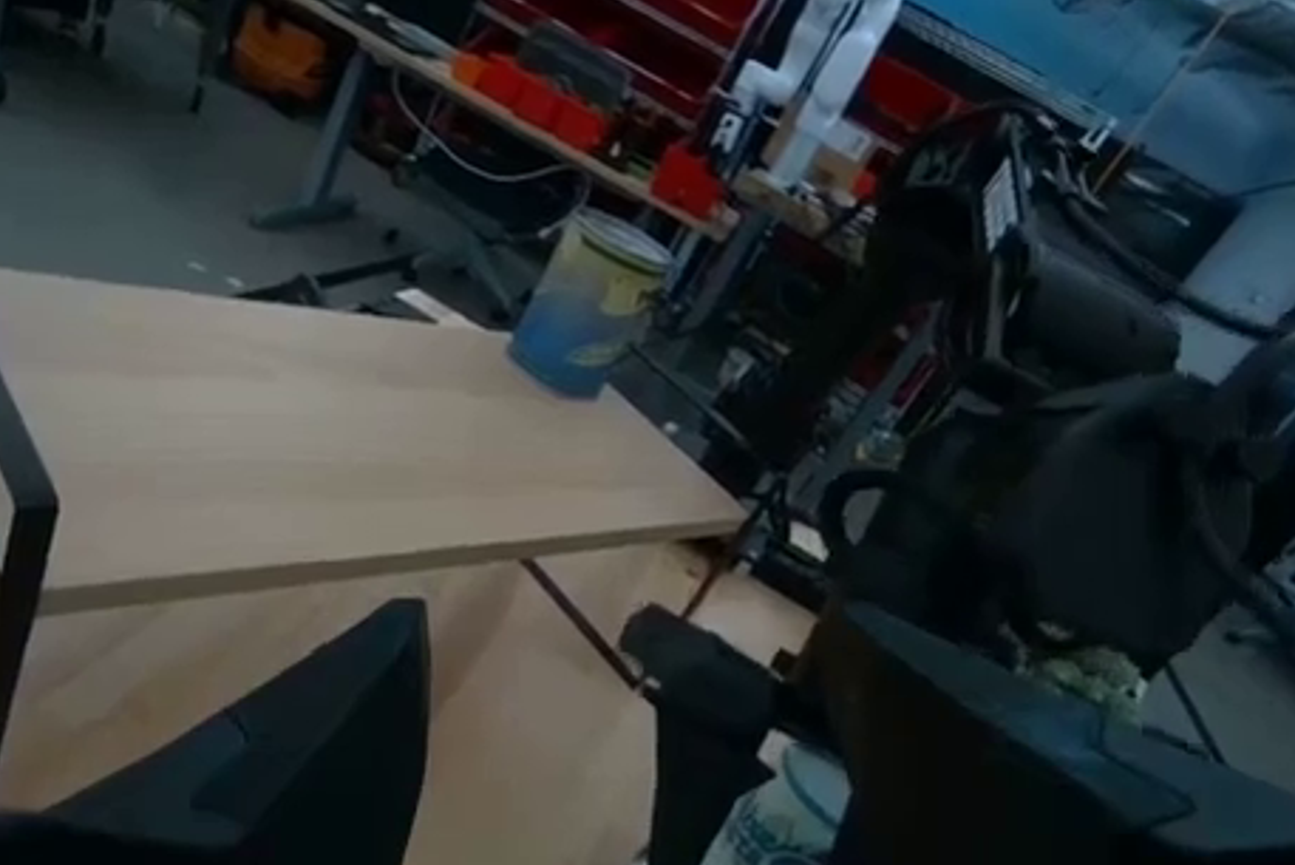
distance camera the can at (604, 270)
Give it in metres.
about 0.524 m

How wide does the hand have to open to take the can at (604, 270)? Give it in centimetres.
about 6.4 cm

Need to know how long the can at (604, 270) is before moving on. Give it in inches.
about 4.1 in

